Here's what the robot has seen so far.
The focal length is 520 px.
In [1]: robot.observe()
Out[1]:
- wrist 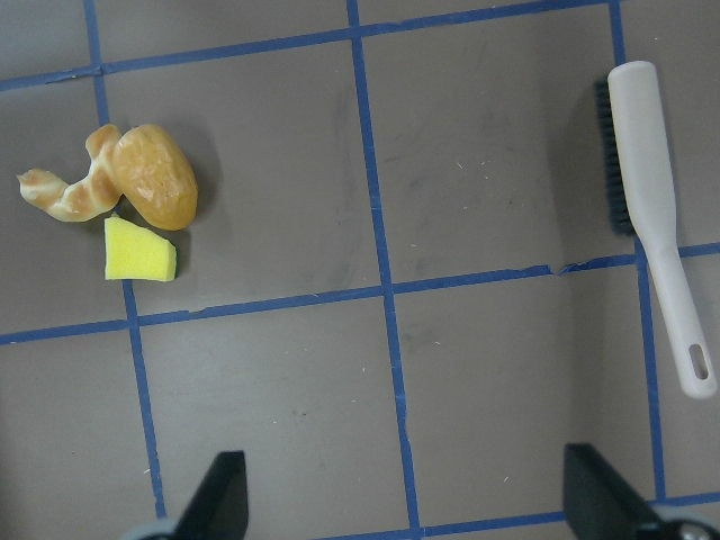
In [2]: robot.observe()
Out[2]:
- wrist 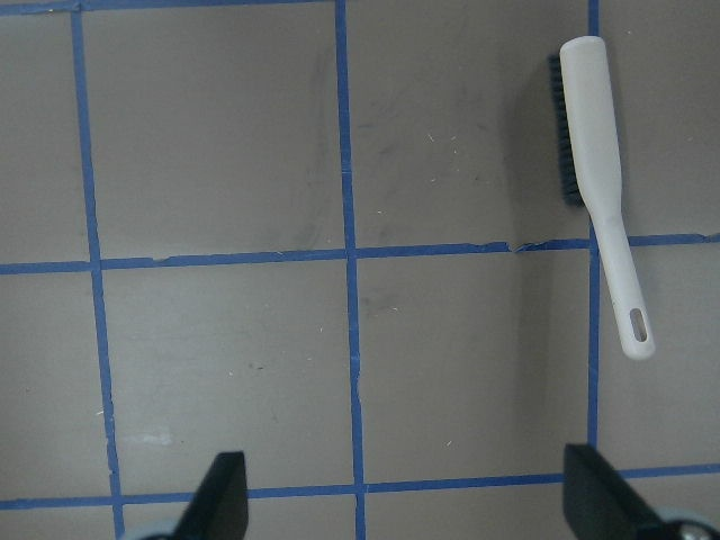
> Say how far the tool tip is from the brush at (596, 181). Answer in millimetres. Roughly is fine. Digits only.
371
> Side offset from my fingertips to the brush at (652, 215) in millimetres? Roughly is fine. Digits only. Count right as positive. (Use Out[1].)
224
